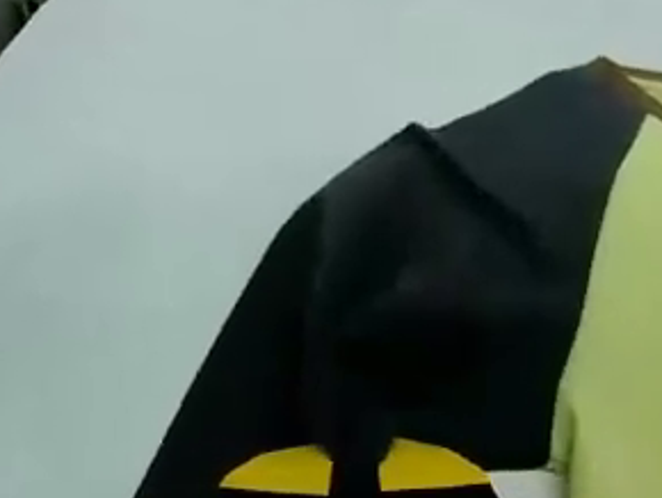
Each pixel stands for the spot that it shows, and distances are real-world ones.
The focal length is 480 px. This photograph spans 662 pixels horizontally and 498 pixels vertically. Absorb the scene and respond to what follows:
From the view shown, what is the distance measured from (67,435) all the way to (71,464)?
0.53 inches

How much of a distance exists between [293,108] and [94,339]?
19.9cm

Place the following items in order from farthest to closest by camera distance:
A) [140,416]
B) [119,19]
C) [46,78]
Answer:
[119,19] > [46,78] > [140,416]

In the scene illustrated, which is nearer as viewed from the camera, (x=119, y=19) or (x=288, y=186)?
(x=288, y=186)

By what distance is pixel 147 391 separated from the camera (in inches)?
7.69

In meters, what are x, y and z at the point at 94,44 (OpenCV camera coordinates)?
(-0.200, -0.167, 0.345)

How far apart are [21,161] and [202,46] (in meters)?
0.170

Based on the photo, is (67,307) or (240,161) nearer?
(67,307)

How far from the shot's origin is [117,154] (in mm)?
274

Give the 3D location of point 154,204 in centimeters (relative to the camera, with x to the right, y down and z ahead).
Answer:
(-9.8, -2.4, 25.6)

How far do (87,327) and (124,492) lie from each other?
8.0cm

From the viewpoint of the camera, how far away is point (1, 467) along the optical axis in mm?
160

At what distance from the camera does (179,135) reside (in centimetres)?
29.1

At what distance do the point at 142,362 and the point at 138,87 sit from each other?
0.206m

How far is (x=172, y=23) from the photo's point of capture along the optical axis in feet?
1.226

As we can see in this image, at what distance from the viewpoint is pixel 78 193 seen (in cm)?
25.3

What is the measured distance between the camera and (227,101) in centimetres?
31.7

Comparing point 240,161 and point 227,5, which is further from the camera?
point 227,5

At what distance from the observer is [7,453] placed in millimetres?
164

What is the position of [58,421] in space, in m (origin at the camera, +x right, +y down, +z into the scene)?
(-0.120, 0.076, 0.179)

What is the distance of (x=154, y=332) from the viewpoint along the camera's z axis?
21.3 cm

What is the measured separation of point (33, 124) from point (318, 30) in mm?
247

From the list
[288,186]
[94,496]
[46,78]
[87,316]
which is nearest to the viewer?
[94,496]
